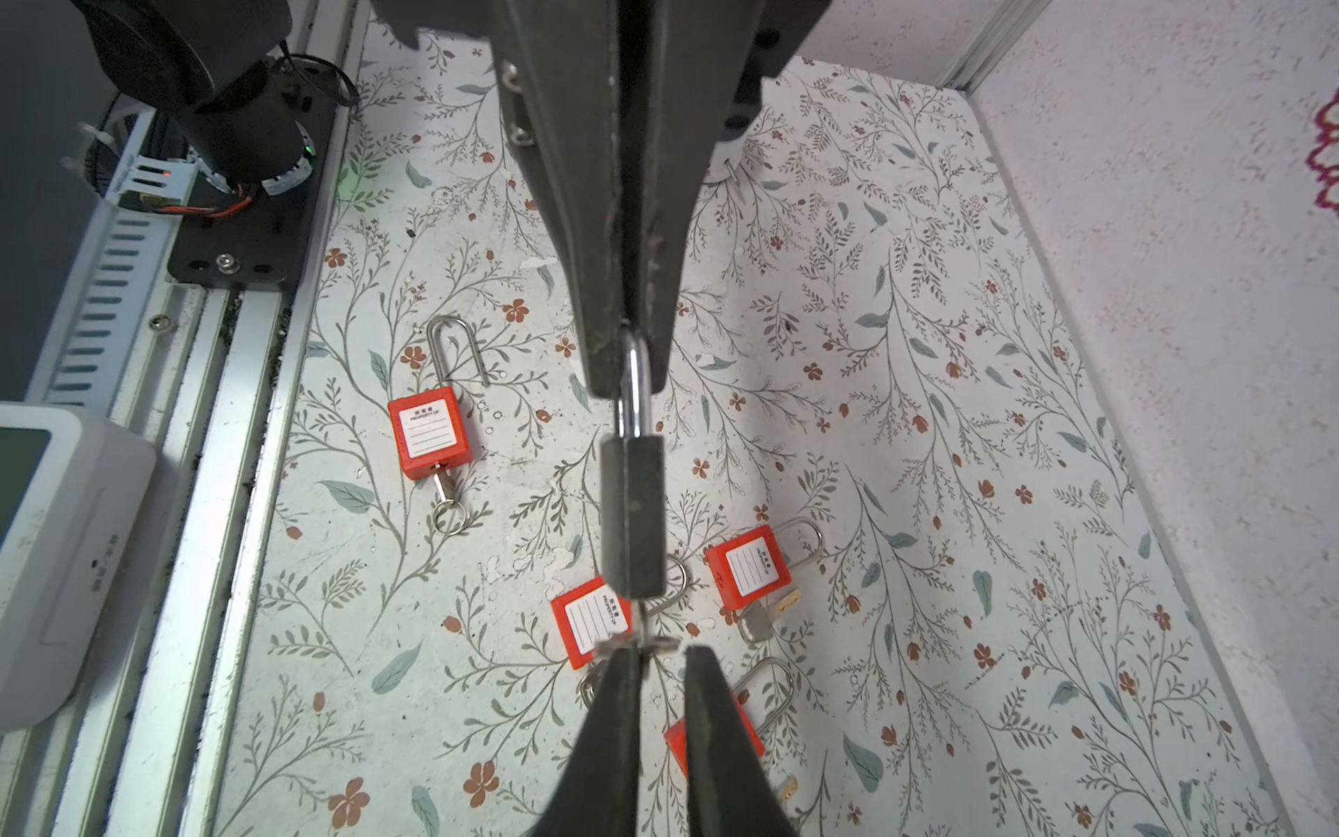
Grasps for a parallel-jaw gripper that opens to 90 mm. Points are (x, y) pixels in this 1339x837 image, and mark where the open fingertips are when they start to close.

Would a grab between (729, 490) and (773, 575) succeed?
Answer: No

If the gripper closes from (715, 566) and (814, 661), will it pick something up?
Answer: No

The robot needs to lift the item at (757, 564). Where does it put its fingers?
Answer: [[695, 523], [791, 614]]

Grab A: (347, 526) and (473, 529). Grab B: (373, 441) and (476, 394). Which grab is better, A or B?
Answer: B

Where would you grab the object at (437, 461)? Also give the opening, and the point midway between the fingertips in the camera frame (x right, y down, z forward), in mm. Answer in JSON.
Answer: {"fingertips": [[386, 472], [487, 442]], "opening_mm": 61, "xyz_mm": [-145, 31, 302]}

